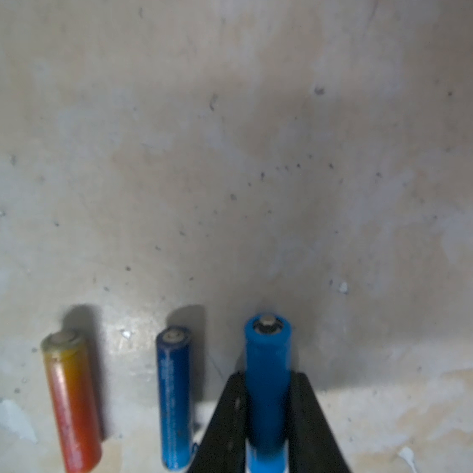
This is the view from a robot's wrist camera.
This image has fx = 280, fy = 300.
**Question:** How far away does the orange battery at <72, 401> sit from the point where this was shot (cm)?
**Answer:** 8.0 centimetres.

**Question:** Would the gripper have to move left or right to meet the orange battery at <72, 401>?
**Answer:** Left.

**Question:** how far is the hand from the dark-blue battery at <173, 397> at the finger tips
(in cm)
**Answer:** 2.8 centimetres.

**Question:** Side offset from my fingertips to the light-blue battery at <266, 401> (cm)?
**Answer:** Right by 0.3 centimetres.

